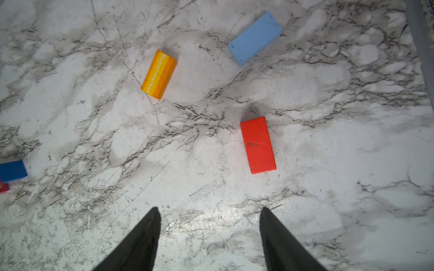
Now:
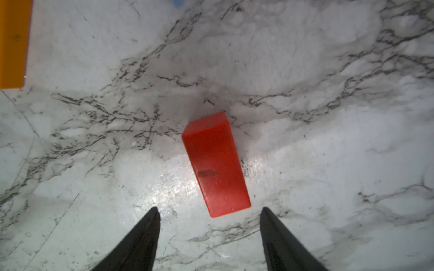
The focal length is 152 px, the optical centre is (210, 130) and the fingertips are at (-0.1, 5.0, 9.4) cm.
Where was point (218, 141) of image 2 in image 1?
[260, 126]
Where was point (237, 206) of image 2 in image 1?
[268, 167]
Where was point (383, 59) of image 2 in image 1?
[356, 93]
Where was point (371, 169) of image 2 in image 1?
[364, 164]
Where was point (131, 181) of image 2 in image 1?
[201, 156]
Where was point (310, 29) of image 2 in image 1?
[309, 77]
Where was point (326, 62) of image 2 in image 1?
[321, 93]
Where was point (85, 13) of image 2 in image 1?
[198, 68]
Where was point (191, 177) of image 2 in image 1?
[238, 157]
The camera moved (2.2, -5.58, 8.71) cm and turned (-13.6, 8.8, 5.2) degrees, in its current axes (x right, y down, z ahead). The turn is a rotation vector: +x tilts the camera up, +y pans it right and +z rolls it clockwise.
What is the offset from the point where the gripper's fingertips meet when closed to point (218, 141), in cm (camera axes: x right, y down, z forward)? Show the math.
Match in image 1: (260, 126)
Lens distortion: small
With the camera's turn undone = (260, 126) rotated by (13.6, -8.8, -5.2) degrees = (234, 86)
Disparity in y = 86 - 141 = -55 px
Pixels from centre = 86 - 130 = -44 px
Depth = (focal length * move down - pixels from centre * move ahead) / disparity = (152 * (-5.58) - (-44) * 8.71) / (-55) = (-848.16 - (-383.24)) / (-55) = -464.92 / (-55) = 8.5 cm
Right of the camera = (x - centre x) * depth / focal length = (218 - 210) * 8.5 / 152 = 0.4 cm
Down from the camera = (y - centre y) * depth / focal length = (141 - 130) * 8.5 / 152 = 0.6 cm
Offset = (right, down, depth) - fingertips = (0.4, 0.6, 8.5) - (-0.1, 5.0, 9.4) = (0.5, -4.4, -0.9) cm
Between the fingers? no
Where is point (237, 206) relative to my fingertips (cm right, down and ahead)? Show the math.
Match in image 1: (268, 167)
Lens distortion: small
With the camera's turn undone = (268, 167) rotated by (13.6, -8.8, -5.2) degrees = (243, 125)
Disparity in y = 125 - 206 = -81 px
Pixels from centre = 125 - 130 = -5 px
Depth = (focal length * move down - pixels from centre * move ahead) / disparity = (152 * (-5.58) - (-5) * 8.71) / (-81) = (-848.16 - (-43.55)) / (-81) = -804.61 / (-81) = 9.9 cm
Right of the camera ≈ 1.8 cm
Down from the camera ≈ 4.7 cm
Offset = (right, down, depth) - fingertips = (1.8, 4.7, 9.9) - (-0.1, 5.0, 9.4) = (1.9, -0.3, 0.5) cm
Between the fingers? maybe
